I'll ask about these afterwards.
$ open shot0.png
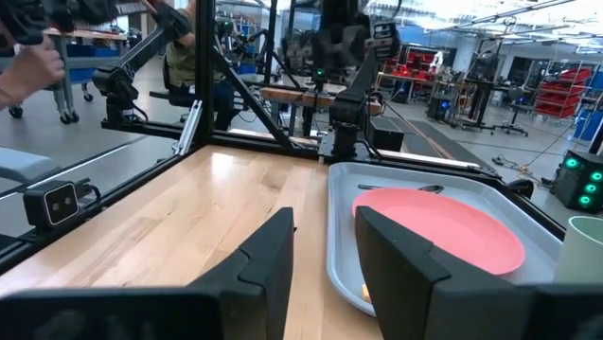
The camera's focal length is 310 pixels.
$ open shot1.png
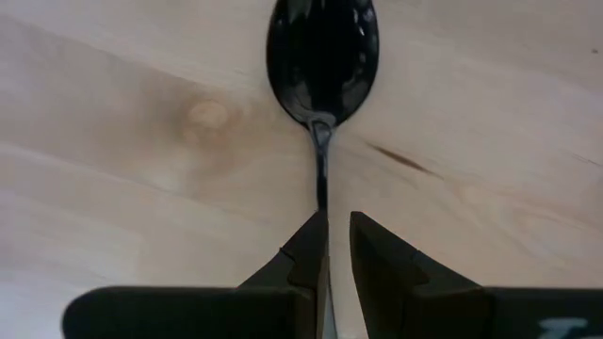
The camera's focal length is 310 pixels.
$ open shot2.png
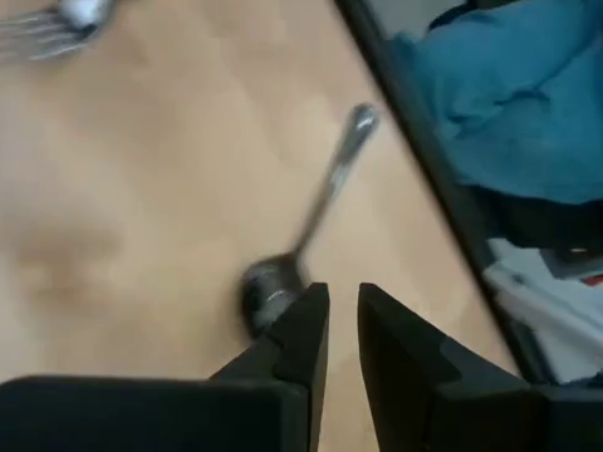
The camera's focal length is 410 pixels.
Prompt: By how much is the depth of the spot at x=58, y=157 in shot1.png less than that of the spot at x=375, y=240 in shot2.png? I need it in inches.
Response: 5.1

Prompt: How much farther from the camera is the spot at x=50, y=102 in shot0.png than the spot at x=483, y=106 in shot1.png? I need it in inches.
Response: 147.1

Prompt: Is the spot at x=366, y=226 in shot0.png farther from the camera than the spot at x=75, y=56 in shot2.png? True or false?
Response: false

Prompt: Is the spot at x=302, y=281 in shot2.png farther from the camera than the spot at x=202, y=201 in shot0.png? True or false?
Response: false

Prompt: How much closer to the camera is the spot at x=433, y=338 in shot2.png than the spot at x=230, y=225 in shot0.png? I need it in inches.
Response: 14.6

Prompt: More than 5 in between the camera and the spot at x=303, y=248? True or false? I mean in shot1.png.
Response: false

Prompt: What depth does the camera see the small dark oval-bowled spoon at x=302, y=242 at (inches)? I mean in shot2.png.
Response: 9.4

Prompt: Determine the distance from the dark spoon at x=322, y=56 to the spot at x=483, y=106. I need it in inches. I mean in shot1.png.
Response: 2.7

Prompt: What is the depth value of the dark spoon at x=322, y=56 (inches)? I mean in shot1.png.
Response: 4.4

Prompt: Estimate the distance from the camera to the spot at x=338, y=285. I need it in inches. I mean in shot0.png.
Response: 12.5

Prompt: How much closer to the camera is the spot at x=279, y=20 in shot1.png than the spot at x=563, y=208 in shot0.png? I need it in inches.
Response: 105.2

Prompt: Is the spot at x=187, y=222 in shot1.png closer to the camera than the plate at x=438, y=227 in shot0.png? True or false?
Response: true

